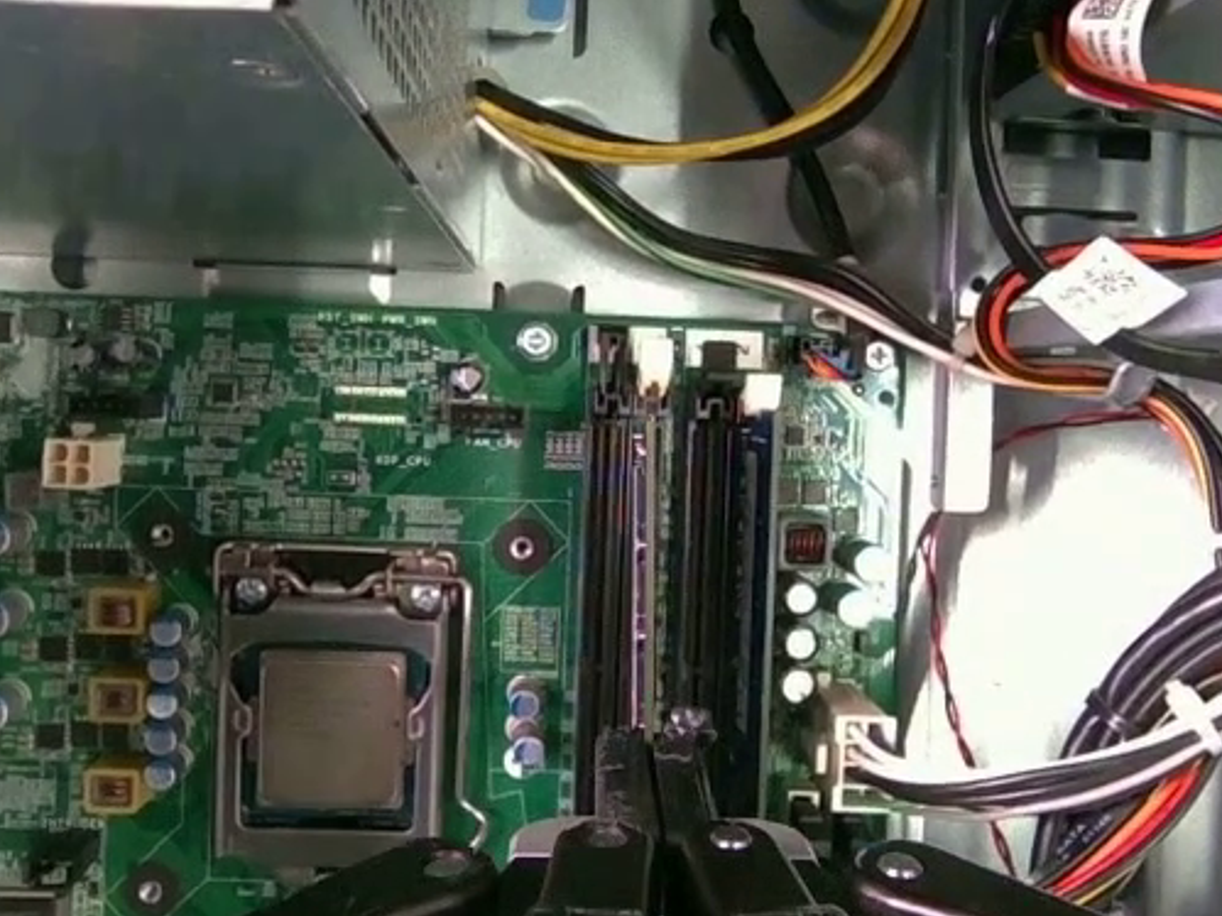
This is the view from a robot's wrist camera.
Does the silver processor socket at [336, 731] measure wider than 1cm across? yes
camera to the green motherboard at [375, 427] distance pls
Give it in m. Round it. That's 0.20m.
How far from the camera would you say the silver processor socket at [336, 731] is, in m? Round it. The camera is 0.20m from the silver processor socket at [336, 731].
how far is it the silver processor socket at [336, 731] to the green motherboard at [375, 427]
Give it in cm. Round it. Looks like 6cm.
